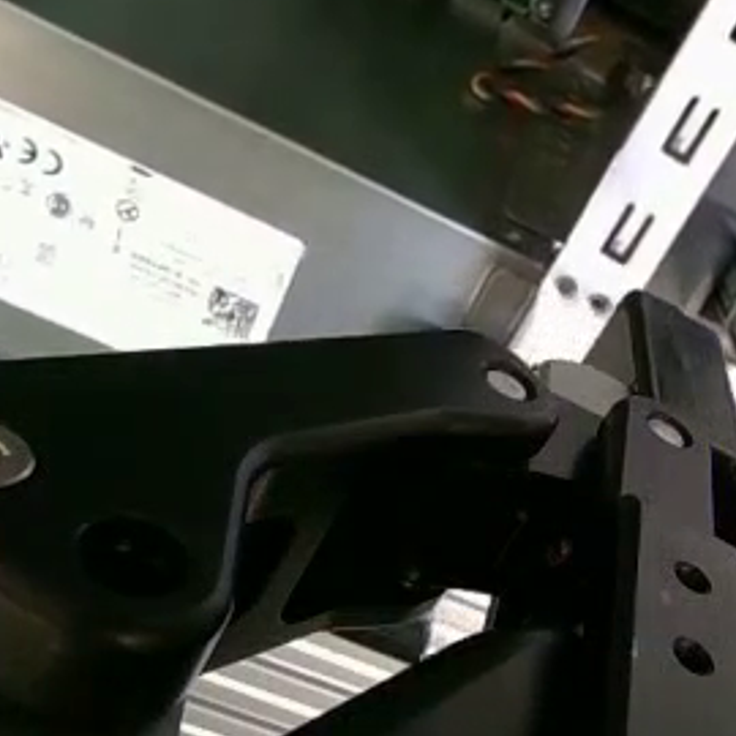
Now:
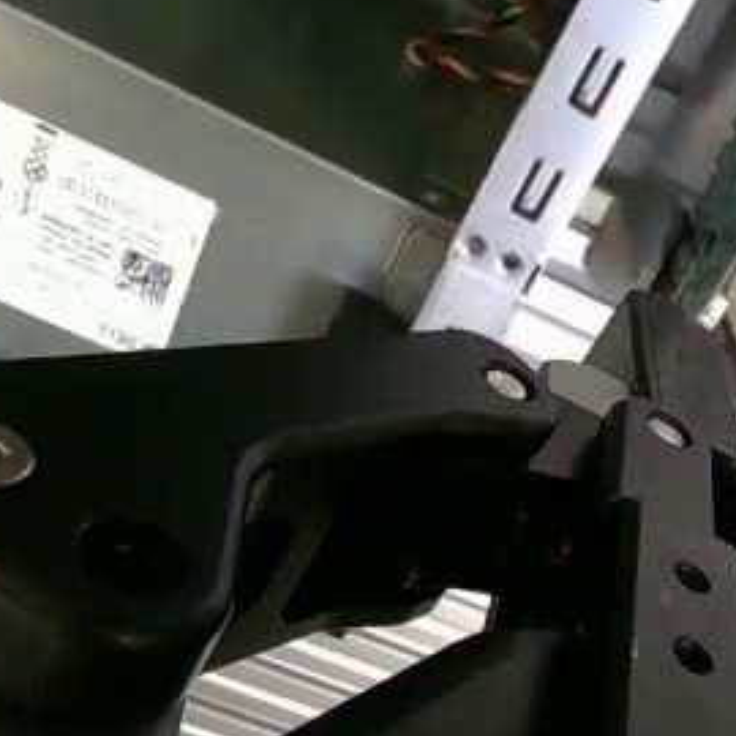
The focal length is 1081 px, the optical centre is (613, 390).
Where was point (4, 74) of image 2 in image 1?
[97, 117]
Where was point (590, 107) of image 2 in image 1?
[682, 155]
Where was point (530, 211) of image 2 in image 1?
[619, 253]
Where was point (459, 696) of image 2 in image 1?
on the gripper
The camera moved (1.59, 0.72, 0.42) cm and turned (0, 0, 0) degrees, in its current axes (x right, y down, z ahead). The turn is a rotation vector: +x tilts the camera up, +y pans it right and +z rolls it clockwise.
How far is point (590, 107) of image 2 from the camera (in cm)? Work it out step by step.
Same point in image 1: (682, 155)
Lens distortion: small
Without the rotation = (682, 155) rotated by (0, 0, 0) degrees = (682, 155)
Shift in x = 682 - 590 = 92 px
Pixels from centre = 682 - 613 = 69 px
Depth = (focal length × move right - pixels from centre × move ahead) / shift = (1081 × 1.59 - 69 × 0.42) / 92 = (1718.79 - 28.98) / 92 = 1689.81 / 92 = 18.4 cm
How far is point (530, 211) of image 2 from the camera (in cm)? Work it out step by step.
Same point in image 1: (619, 253)
Lens distortion: small
Without the rotation = (619, 253) rotated by (0, 0, 0) degrees = (619, 253)
Shift in x = 619 - 530 = 89 px
Pixels from centre = 619 - 613 = 6 px
Depth = (focal length × move right - pixels from centre × move ahead) / shift = (1081 × 1.59 - 6 × 0.42) / 89 = (1718.79 - 2.52) / 89 = 1716.27 / 89 = 19.3 cm
